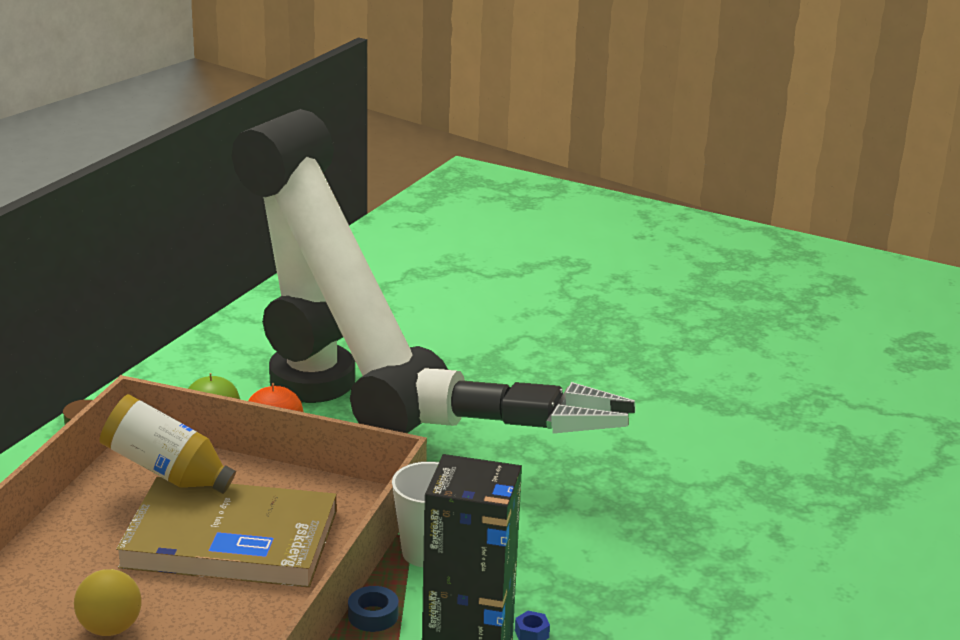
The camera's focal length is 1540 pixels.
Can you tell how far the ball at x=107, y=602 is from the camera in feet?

5.0 feet

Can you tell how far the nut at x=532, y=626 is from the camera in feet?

5.3 feet

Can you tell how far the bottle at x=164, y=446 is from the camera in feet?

5.7 feet

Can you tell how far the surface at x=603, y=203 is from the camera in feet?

8.6 feet

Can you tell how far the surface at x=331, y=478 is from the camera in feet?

6.0 feet

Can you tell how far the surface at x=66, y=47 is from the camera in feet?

18.4 feet

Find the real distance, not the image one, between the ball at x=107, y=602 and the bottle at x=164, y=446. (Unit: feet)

0.8 feet

